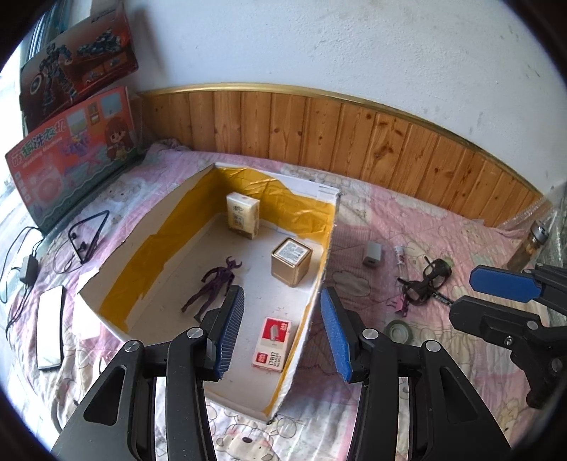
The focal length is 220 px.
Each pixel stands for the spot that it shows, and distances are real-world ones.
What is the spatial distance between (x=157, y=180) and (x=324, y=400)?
61.6cm

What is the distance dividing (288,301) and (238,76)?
570 mm

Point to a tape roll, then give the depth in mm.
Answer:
[399,332], 273 mm

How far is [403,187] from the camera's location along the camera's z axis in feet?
1.828

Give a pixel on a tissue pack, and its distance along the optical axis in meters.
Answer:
(243,215), 0.359 meters

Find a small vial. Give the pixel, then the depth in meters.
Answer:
(401, 259), 0.372 meters

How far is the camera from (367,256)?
36.1 centimetres

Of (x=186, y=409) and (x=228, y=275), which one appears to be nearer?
(x=186, y=409)

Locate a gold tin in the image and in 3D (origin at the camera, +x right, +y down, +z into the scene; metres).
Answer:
(291,261), at (0.015, 0.037, 0.300)

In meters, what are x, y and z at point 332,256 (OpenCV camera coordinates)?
(0.092, 0.038, 0.380)

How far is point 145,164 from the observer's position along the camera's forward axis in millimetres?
593

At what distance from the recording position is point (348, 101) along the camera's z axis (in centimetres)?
45.1

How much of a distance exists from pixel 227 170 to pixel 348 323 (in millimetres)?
334

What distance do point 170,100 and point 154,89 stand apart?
94 millimetres

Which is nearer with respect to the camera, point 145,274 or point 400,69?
point 145,274

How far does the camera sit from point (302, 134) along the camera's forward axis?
549 mm

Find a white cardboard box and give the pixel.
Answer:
(321, 264)

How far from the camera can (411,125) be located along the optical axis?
1.432 ft

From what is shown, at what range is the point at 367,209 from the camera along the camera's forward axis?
0.482 metres

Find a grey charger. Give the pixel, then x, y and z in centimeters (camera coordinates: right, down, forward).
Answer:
(373, 254), at (16.5, 3.4, 36.4)

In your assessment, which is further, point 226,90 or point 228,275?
point 226,90

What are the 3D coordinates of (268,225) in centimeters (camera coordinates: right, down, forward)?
(-2.4, -1.8, 41.3)

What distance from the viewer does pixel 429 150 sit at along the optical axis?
458mm
